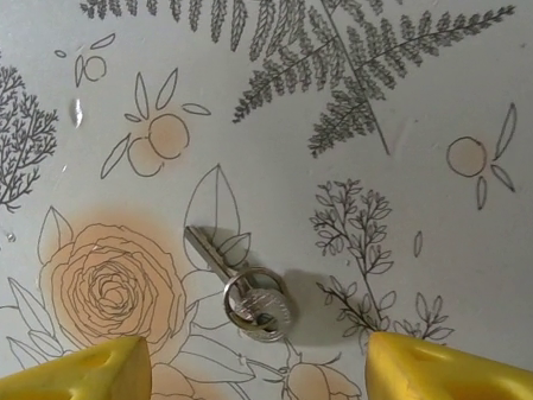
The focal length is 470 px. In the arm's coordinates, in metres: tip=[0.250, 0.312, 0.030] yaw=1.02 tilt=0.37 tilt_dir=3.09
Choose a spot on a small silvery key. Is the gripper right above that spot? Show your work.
Small silvery key: pixel (255, 302)
Where the gripper would land: (270, 322)
Offset right in the picture ≈ -0.004 m
Offset up in the picture ≈ 0.005 m
Picture right, in the arm's axes = (cos(yaw), sin(yaw)) = (cos(1.02), sin(1.02)) = (0.523, 0.852)
Picture up, in the arm's axes = (-sin(yaw), cos(yaw)) = (-0.852, 0.523)
Move = offset right × picture right + offset up × picture up = -0.004 × (0.523, 0.852) + 0.005 × (-0.852, 0.523) = (-0.006, -0.001) m
New position = tip + move = (0.250, 0.312) + (-0.006, -0.001) = (0.244, 0.311) m
Length of the move = √((-0.006)² + (-0.001)²) = 0.006 m
Lined up (within 0.02 m)? 0.006 < 0.02, so yes
